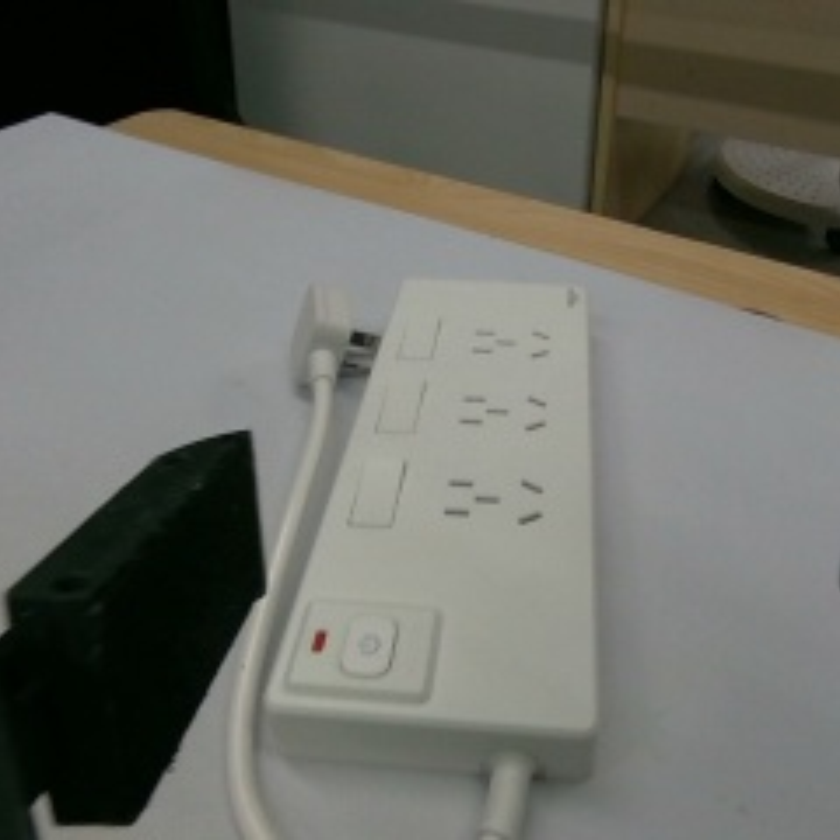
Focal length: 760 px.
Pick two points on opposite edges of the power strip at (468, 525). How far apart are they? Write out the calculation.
True size ≈ 8.4 cm
Edge pixels: (322, 515), (591, 535)
Size in the image = √((591 − 322)² + (535 − 515)²) = 270 px
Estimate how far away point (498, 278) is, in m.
0.399
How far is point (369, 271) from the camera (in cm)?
40.6
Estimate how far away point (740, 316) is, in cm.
37.2
